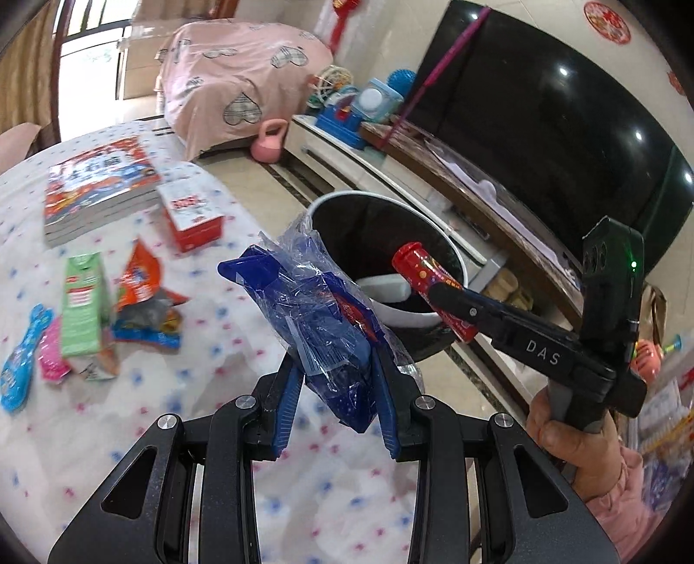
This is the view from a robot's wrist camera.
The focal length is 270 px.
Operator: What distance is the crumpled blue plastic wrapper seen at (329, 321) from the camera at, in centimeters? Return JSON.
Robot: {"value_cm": 10.9}
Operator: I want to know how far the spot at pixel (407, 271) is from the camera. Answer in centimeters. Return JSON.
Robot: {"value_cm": 19.1}
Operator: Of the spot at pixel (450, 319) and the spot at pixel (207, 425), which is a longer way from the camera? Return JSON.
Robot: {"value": "spot at pixel (450, 319)"}
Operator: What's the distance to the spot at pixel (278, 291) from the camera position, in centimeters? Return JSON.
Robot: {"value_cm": 11.2}
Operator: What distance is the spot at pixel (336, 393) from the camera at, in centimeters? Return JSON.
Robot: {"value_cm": 10.2}
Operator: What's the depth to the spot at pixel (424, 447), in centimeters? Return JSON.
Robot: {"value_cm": 6.1}
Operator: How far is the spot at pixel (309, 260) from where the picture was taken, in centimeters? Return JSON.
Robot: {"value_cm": 12.6}
